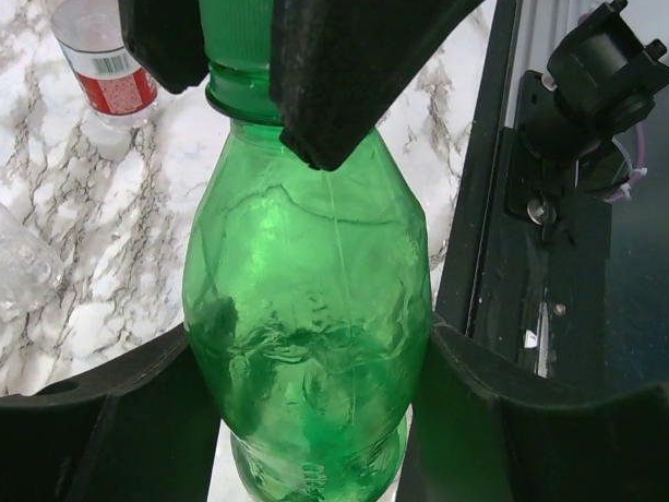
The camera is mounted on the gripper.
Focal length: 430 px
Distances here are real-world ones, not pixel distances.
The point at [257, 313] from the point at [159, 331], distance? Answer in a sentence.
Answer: They're about 27.3 centimetres apart.
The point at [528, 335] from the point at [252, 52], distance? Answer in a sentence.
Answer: They're about 37.9 centimetres apart.
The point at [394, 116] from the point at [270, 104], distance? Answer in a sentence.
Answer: They're about 40.3 centimetres apart.
